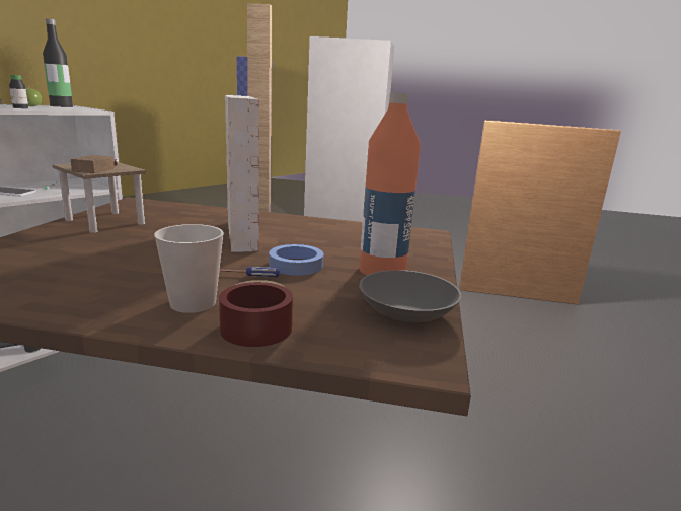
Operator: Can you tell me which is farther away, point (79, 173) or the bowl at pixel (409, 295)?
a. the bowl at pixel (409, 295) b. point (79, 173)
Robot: b. point (79, 173)
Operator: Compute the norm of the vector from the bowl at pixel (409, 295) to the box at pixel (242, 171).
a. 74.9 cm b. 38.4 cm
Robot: b. 38.4 cm
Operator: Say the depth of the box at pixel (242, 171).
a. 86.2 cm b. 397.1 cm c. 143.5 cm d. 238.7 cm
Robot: a. 86.2 cm
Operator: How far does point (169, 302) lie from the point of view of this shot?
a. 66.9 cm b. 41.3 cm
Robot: a. 66.9 cm
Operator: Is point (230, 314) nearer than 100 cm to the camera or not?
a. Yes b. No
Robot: a. Yes
